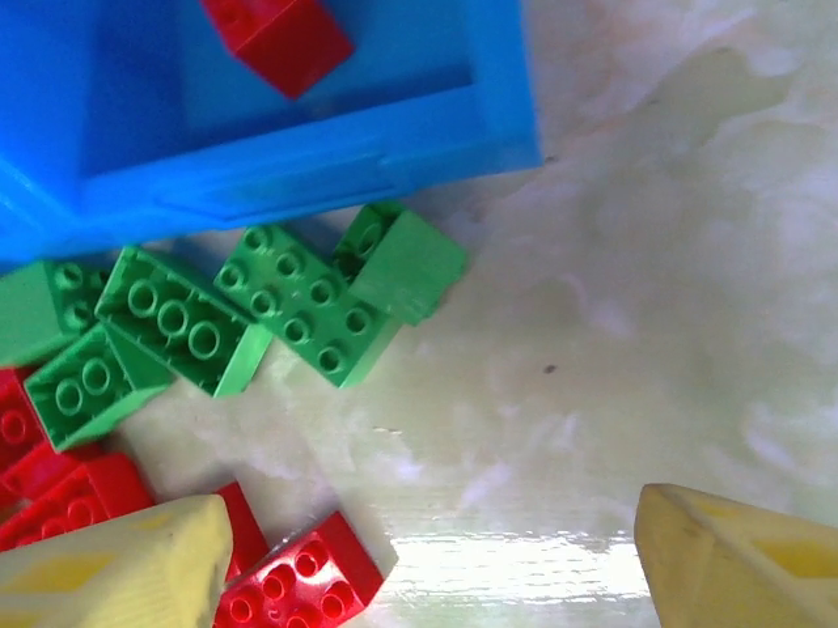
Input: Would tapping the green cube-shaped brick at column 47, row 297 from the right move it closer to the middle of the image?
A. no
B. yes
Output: A
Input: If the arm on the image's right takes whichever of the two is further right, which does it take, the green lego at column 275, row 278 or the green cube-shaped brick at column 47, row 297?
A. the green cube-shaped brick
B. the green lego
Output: B
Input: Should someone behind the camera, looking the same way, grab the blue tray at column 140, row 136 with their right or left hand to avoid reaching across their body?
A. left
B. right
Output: A
